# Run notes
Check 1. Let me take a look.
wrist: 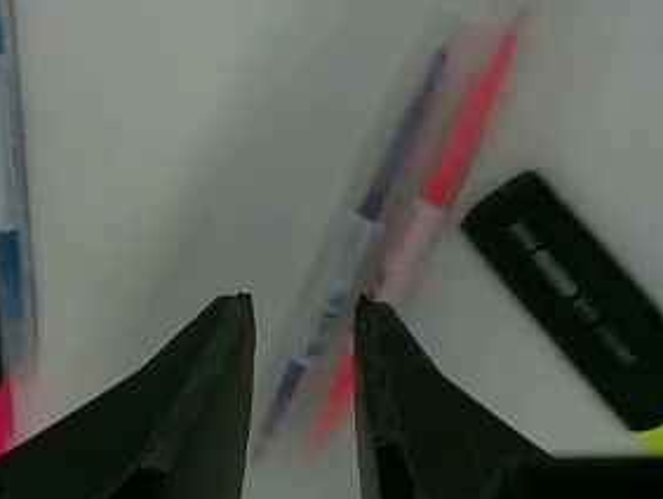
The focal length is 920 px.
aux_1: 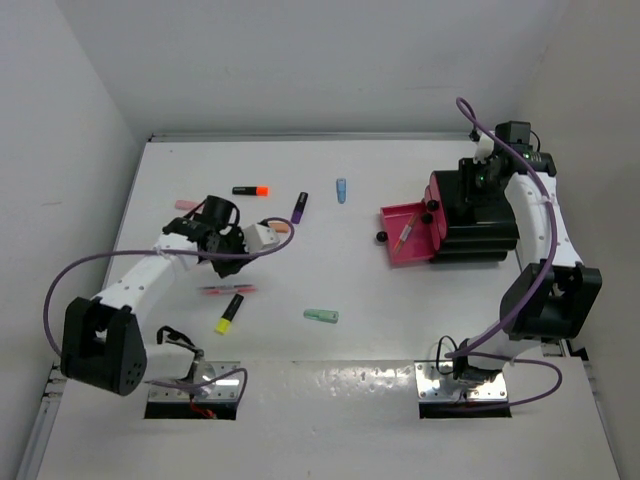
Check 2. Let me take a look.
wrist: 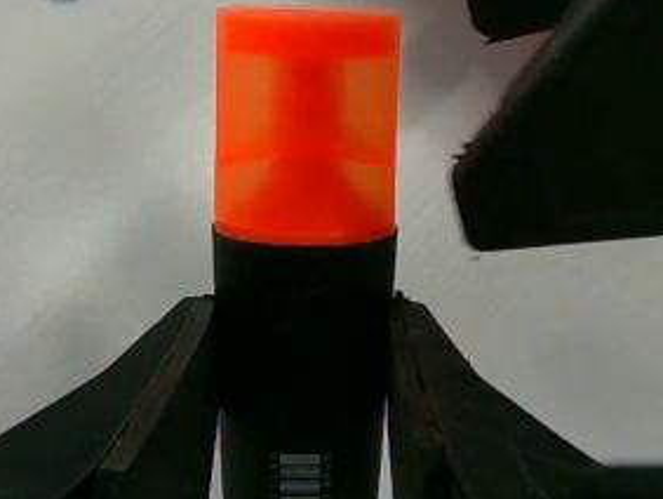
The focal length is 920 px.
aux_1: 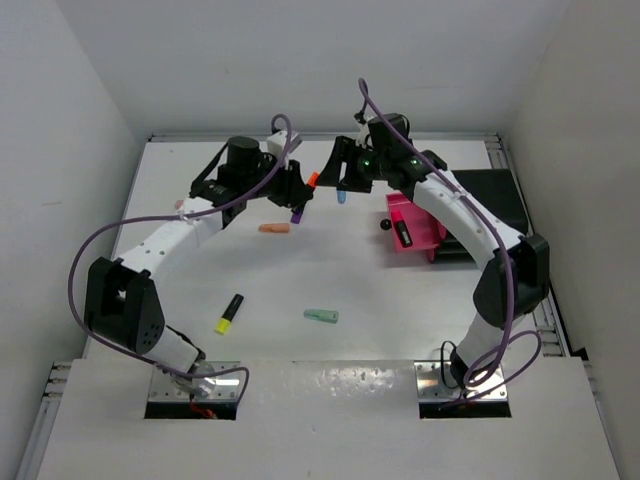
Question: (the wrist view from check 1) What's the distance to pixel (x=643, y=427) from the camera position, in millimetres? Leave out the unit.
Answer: 234

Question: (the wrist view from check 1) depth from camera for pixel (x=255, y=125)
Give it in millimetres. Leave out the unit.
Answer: 225

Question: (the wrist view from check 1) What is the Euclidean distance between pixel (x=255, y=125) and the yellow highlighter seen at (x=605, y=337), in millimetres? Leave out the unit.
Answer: 100

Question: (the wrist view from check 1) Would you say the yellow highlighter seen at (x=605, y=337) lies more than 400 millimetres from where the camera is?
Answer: no

